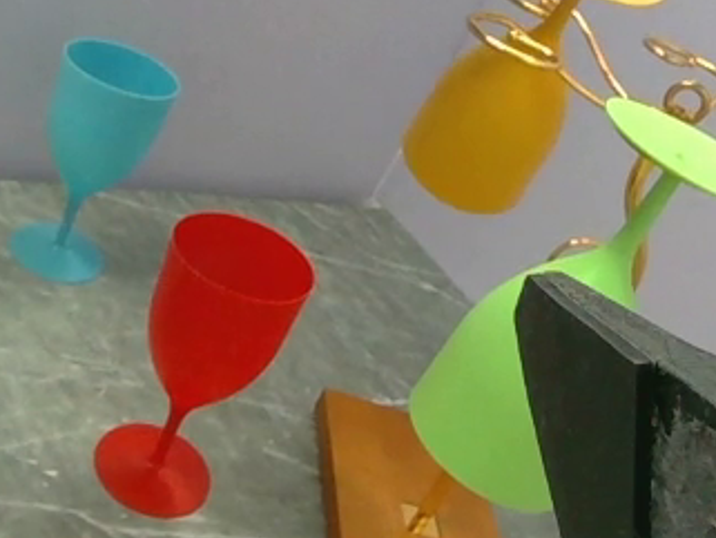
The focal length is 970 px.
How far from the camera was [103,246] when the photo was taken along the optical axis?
775mm

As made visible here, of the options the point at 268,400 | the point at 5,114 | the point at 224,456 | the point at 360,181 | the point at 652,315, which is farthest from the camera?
the point at 360,181

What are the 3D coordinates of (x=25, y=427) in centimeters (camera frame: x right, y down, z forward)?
(-20.2, 9.6, 58.2)

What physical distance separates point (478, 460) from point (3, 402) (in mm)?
314

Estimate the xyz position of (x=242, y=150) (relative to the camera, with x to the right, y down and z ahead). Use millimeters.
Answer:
(-115, -117, 942)

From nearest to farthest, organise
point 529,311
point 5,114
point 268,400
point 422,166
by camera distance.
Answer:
point 529,311 → point 422,166 → point 268,400 → point 5,114

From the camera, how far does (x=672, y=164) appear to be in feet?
1.209

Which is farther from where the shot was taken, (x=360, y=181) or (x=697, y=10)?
(x=360, y=181)

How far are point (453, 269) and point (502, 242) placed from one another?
6.6cm

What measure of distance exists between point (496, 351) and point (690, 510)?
0.332 m

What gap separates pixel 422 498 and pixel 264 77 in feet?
1.396

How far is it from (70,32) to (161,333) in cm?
35.0

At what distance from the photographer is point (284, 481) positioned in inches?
25.59

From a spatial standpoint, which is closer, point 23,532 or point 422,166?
point 23,532

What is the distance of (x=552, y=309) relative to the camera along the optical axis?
13.4 cm

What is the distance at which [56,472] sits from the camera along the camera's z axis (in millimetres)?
568

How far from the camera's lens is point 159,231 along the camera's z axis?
2.723 ft

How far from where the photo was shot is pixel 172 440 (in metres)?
0.591

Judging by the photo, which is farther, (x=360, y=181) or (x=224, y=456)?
(x=360, y=181)

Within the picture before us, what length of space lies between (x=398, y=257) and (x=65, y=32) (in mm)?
400

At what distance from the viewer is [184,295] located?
19.75 inches

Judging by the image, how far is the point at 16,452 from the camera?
564 millimetres

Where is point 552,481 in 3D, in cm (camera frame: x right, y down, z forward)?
(2.6, 2.9, 13.8)
